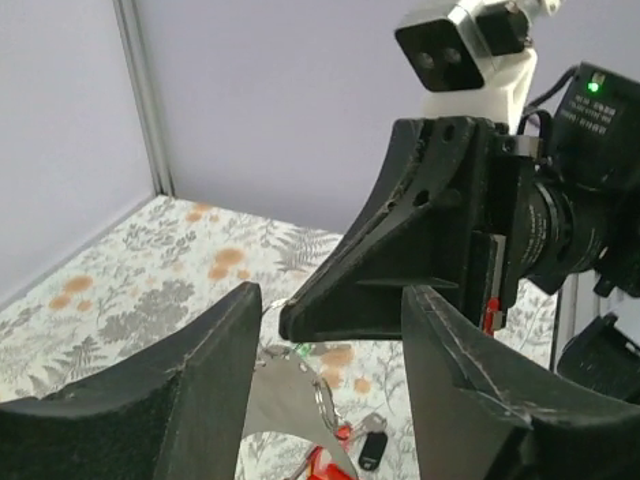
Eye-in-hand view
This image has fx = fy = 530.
Looking at this photo, what's the depth of pixel 369,404? (Unit: centimeters) A rough figure will do. -> About 59 centimeters.
distance from camera to pixel 176,177? (Unit: centimeters) A rough figure will do. -> About 103 centimeters.
Find the depth of pixel 399,371. (Unit: centimeters) A rough figure will do. -> About 63 centimeters.
